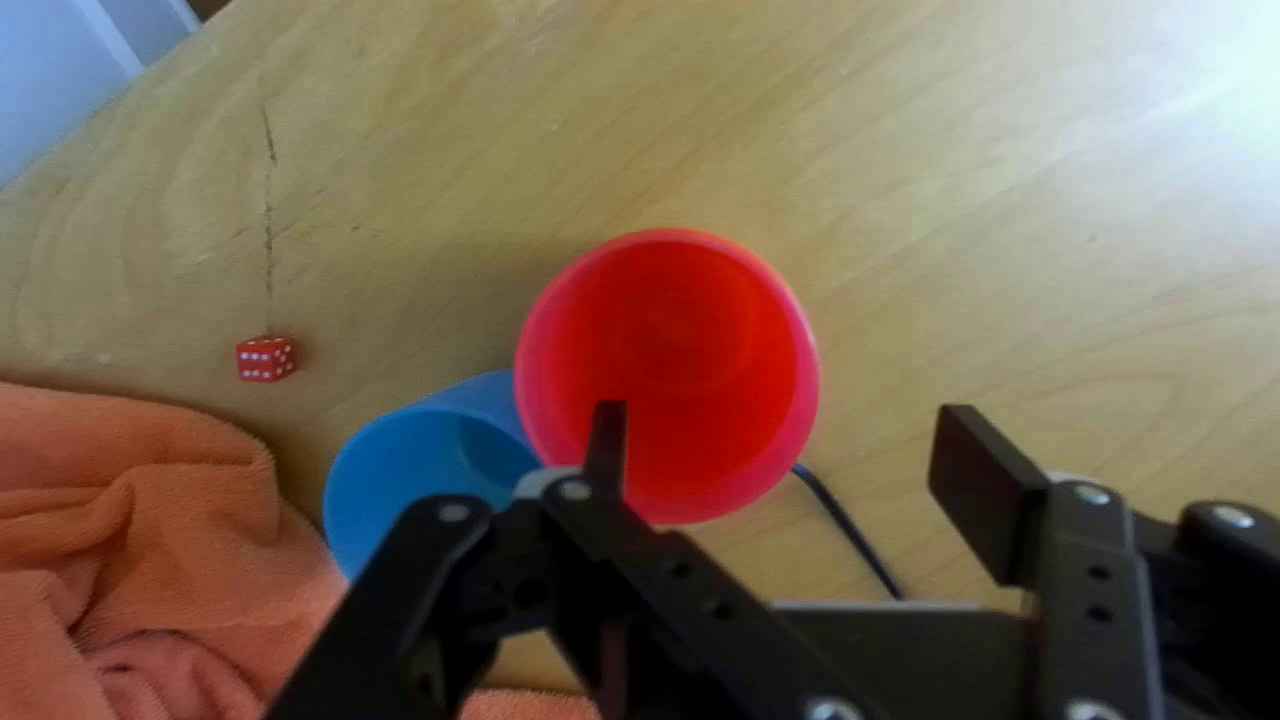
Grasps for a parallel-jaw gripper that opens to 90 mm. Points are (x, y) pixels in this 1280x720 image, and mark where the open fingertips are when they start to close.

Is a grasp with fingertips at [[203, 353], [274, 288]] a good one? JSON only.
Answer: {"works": false, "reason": "slips"}

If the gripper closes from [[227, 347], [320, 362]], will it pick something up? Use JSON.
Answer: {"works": true}

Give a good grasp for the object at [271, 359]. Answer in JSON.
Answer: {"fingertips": [[231, 353], [317, 358]]}

